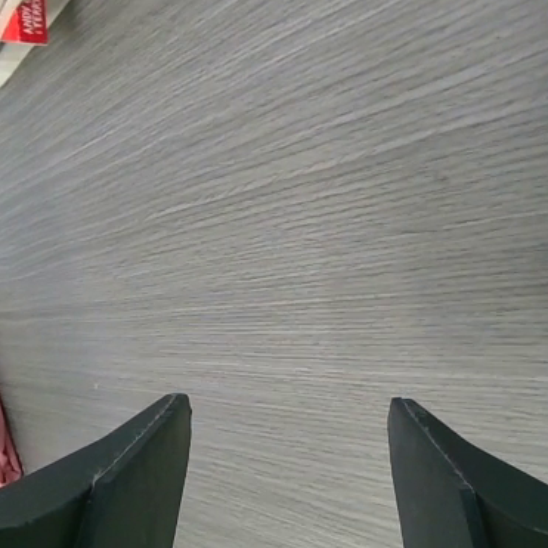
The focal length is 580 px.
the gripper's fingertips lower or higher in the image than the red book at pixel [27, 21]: lower
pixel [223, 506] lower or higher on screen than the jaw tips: lower
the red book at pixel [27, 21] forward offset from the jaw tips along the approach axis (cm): 24
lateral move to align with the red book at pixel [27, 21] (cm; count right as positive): -14
